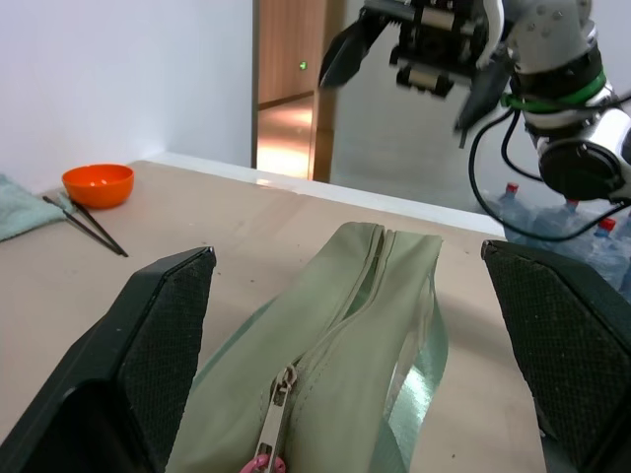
<question>Depth-wise, which is further back, the spot at (237, 282) or the spot at (337, 348)?</question>
<answer>Of the spot at (237, 282) and the spot at (337, 348), the camera is farther from the spot at (237, 282).</answer>
<question>depth of the spot at (90, 261)</question>
<answer>The depth of the spot at (90, 261) is 480 mm.</answer>
<question>I'd like the distance from the camera to the spot at (415, 295).</question>
<answer>In this image, the depth of the spot at (415, 295) is roughly 234 mm.</answer>
<question>Please tell me the depth of the spot at (518, 85) as seen from the camera.</question>
<answer>In this image, the depth of the spot at (518, 85) is roughly 318 mm.</answer>
